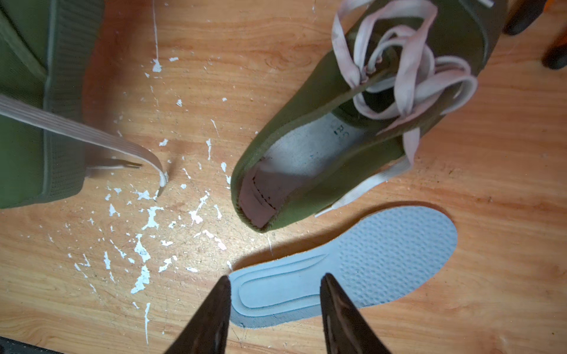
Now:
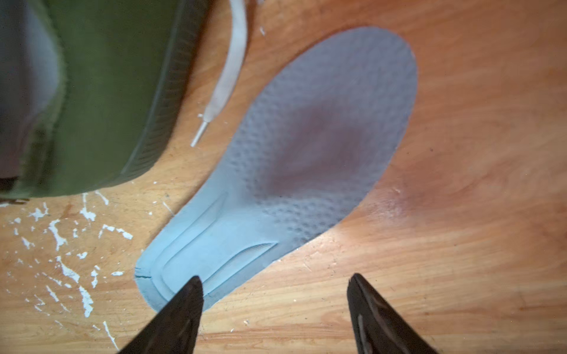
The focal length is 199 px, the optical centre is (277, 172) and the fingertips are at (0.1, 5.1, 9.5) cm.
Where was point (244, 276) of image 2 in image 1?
[311, 312]
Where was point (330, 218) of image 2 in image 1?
[383, 297]
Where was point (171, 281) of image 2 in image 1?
[245, 295]
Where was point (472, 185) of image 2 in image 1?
[458, 309]
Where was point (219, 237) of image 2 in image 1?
[305, 279]
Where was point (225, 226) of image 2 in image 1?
[312, 274]
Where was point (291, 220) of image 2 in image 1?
[358, 288]
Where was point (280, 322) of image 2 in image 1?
[310, 352]
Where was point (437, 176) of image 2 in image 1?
[443, 297]
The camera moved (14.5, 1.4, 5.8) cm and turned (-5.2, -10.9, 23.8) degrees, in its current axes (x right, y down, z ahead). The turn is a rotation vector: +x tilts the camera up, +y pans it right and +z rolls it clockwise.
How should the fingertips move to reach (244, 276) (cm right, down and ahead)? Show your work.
In image 1: (311, 312)
Lens distortion: small
With the camera's turn undone = (311, 312) rotated by (5.2, 10.9, -23.8) degrees = (400, 263)
Disparity in x = 400 − 244 = 156 px
Pixels from centre = 400 − 277 = 123 px
Depth = (focal length × move right − pixels from centre × move ahead) / disparity = (199 × 14.5 − 123 × 5.8) / 156 = (2885.5 − 713.4) / 156 = 2172.1 / 156 = 13.9 cm
Right of the camera ≈ -2.3 cm
Down from the camera ≈ 6.8 cm
From the fingertips = (right, down, depth) − fingertips = (-2.3, 6.8, 13.9) − (0.1, 5.1, 9.5) = (-2.4, 1.7, 4.4) cm
Between the fingers? no
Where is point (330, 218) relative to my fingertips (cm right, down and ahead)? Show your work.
In image 1: (383, 297)
Lens distortion: small
With the camera's turn undone = (383, 297) rotated by (5.2, 10.9, -23.8) degrees = (476, 224)
Disparity in x = 476 − 330 = 146 px
Pixels from centre = 476 − 277 = 199 px
Depth = (focal length × move right − pixels from centre × move ahead) / disparity = (199 × 14.5 − 199 × 5.8) / 146 = (2885.5 − 1154.2) / 146 = 1731.3 / 146 = 11.9 cm
Right of the camera ≈ 3.2 cm
Down from the camera ≈ 2.6 cm
From the fingertips = (right, down, depth) − fingertips = (3.2, 2.6, 11.9) − (0.1, 5.1, 9.5) = (3.1, -2.5, 2.4) cm
Between the fingers? no
